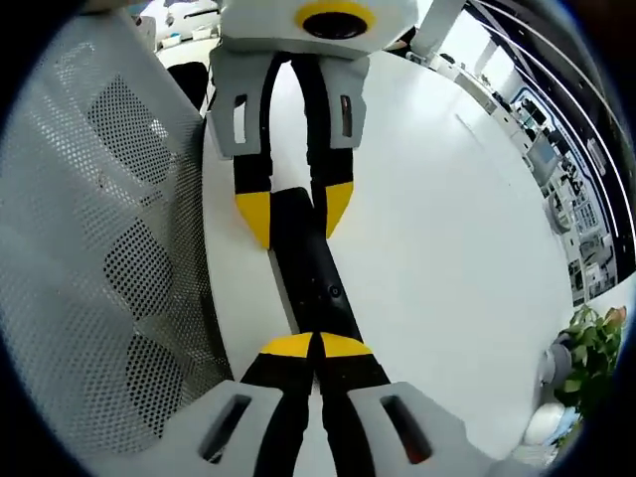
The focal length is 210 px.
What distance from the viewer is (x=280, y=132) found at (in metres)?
0.205

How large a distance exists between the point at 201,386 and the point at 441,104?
68.6 centimetres

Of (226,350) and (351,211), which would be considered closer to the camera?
(226,350)

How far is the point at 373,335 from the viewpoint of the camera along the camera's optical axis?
14.3 centimetres

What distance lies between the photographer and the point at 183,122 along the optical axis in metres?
0.166

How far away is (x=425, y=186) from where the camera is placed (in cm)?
22.3

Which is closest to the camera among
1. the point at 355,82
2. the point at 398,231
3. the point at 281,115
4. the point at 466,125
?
the point at 355,82

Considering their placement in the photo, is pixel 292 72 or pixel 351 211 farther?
pixel 292 72

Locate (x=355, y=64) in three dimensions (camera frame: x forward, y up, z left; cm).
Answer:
(8.9, 10.2, -2.3)

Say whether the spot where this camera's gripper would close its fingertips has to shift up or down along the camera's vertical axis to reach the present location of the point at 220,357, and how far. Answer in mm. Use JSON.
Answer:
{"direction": "down", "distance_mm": 32}

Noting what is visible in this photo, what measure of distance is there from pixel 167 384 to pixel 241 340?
72 mm

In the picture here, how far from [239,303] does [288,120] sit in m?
0.202

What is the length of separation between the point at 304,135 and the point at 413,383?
266 millimetres

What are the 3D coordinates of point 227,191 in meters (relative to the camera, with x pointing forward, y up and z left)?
(0.163, 0.040, 0.075)

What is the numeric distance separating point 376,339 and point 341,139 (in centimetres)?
14.3

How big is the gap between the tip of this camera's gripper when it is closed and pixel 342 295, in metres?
0.020

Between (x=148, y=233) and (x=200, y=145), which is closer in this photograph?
(x=148, y=233)

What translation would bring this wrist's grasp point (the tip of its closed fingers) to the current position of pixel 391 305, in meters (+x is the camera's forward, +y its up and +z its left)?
(0.028, 0.001, -0.050)

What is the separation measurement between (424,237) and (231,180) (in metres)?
0.192

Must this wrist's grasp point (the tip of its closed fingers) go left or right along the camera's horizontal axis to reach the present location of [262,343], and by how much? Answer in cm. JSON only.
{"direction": "left", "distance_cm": 4.7}

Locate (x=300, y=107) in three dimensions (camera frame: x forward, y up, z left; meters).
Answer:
(0.233, 0.169, 0.019)

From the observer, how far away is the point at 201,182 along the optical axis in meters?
0.180

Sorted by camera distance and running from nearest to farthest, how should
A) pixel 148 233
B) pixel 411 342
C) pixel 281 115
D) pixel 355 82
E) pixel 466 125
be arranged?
pixel 355 82, pixel 148 233, pixel 411 342, pixel 281 115, pixel 466 125

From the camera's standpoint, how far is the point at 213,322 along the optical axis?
0.449ft

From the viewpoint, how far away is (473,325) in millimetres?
164

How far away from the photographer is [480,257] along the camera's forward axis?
7.95 inches

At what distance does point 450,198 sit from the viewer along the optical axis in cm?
22.7
